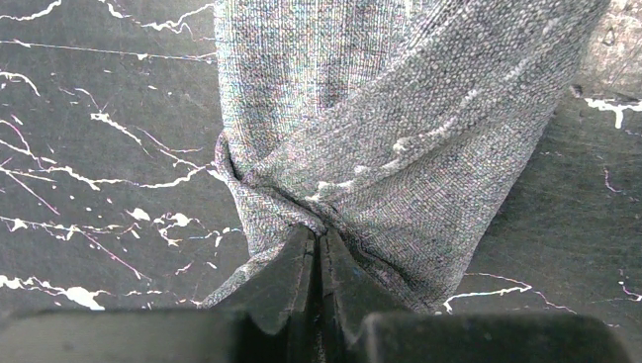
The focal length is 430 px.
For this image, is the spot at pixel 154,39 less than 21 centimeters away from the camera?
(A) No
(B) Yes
(B) Yes
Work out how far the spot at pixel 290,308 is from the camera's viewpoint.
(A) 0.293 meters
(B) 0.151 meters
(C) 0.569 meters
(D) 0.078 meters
(D) 0.078 meters
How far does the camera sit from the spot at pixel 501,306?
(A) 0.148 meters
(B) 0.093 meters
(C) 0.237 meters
(A) 0.148 meters
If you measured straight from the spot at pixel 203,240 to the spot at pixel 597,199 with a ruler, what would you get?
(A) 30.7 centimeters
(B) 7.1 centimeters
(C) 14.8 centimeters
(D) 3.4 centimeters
(C) 14.8 centimeters
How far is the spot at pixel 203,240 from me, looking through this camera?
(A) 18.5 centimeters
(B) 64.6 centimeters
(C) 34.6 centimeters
(A) 18.5 centimeters
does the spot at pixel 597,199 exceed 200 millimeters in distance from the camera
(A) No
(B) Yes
(A) No
